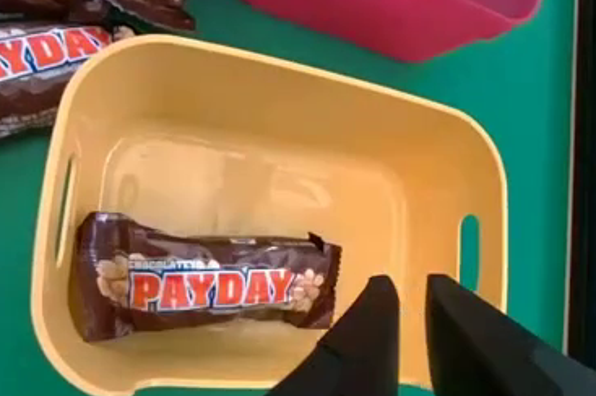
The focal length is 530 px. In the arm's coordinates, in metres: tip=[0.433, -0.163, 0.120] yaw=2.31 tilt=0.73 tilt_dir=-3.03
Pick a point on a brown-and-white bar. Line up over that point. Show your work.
Brown-and-white bar: pixel (207, 283)
Spot straight below the gripper: (250, 317)
Gap right in the picture ~ -0.021 m
Gap up in the picture ~ 0.011 m
Picture right, in the arm's axes = (cos(yaw), sin(yaw)) = (cos(2.31), sin(2.31)) = (-0.674, 0.739)
Picture up, in the arm's axes = (-sin(yaw), cos(yaw)) = (-0.739, -0.674)
Move = gap right * picture right + gap up * picture up = -0.021 * (-0.674, 0.739) + 0.011 * (-0.739, -0.674) = (0.006, -0.023) m
Target = tip + move = (0.433, -0.163) + (0.006, -0.023) = (0.439, -0.186) m
Length of the move = sqrt(0.006**2 + (-0.023)**2) = 0.024 m
Lined up before the move (within 0.02 m)? 0.024 >= 0.02, so no
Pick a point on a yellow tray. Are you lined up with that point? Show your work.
Yellow tray: pixel (272, 219)
Spot straight below the gripper: (250, 317)
Gap right in the picture ~ 0.010 m
Gap up in the picture ~ 0.041 m
Picture right, in the arm's axes = (cos(yaw), sin(yaw)) = (cos(2.31), sin(2.31)) = (-0.674, 0.739)
Picture up, in the arm's axes = (-sin(yaw), cos(yaw)) = (-0.739, -0.674)
Move = gap right * picture right + gap up * picture up = 0.010 * (-0.674, 0.739) + 0.041 * (-0.739, -0.674) = (-0.037, -0.020) m
Target = tip + move = (0.433, -0.163) + (-0.037, -0.020) = (0.396, -0.183) m
Length of the move = sqrt((-0.037)**2 + (-0.020)**2) = 0.042 m
Lined up (within 0.02 m)? 0.042 >= 0.02, so no
